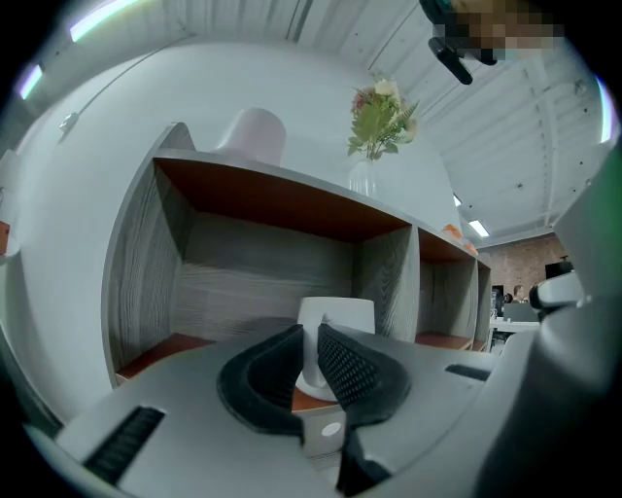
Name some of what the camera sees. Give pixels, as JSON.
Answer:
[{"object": "cup", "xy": [337, 321]}]

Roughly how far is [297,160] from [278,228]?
16.5 centimetres

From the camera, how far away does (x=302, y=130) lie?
1.019 ft

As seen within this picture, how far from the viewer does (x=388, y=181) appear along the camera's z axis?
0.371 meters

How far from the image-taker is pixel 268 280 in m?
0.226

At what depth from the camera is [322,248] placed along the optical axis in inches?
10.52

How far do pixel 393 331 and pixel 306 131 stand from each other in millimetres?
451

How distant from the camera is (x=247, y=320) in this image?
0.666 feet

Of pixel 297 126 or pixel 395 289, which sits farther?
pixel 297 126

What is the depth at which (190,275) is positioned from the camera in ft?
0.608

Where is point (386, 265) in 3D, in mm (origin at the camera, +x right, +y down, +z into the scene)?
(111, 23, 203)

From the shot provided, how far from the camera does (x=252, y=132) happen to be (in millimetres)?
127

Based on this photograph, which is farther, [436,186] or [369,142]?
[436,186]

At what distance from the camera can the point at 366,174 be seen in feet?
0.703

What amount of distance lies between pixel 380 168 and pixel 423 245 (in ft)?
0.859

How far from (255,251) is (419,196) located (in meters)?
0.535

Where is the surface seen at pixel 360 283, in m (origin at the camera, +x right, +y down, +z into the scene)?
(0.088, 0.062, 0.255)
